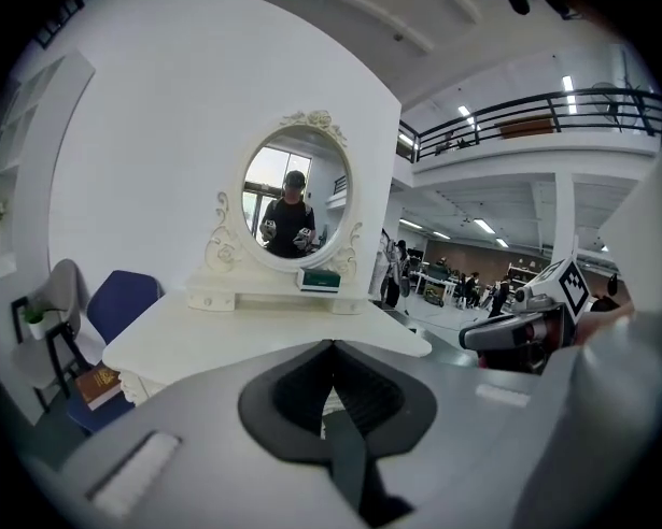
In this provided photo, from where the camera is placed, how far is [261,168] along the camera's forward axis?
1.783 feet

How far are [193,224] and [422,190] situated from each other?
3.63m

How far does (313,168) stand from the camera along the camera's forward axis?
63.1 centimetres

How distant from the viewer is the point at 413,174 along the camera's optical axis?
275.0 centimetres

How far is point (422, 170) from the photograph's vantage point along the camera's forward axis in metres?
2.55

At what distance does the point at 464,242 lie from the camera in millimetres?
5353

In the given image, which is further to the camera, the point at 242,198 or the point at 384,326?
the point at 384,326

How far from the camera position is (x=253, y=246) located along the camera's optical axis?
57.4 cm

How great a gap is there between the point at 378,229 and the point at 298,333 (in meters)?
0.63

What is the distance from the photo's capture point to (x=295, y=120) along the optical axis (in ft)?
1.69

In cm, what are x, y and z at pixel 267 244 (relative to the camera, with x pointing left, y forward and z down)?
(25.0, 61.3, -7.9)

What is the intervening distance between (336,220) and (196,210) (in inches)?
22.46

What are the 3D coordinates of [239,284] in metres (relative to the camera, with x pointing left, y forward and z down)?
(0.325, 0.530, 0.070)

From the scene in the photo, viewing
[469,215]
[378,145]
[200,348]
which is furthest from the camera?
[469,215]

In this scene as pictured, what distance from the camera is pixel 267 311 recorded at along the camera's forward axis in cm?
56.0

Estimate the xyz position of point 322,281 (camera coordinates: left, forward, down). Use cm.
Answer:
(3.3, 61.3, 6.3)

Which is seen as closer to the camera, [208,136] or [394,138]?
[208,136]

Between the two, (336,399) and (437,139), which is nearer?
(336,399)

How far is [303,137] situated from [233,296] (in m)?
0.67

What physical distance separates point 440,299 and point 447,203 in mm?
3342

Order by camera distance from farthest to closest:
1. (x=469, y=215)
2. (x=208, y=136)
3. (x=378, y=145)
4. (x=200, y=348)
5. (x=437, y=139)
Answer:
(x=469, y=215) → (x=437, y=139) → (x=378, y=145) → (x=208, y=136) → (x=200, y=348)

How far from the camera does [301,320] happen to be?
555mm

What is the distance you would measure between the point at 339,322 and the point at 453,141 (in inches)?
156.24
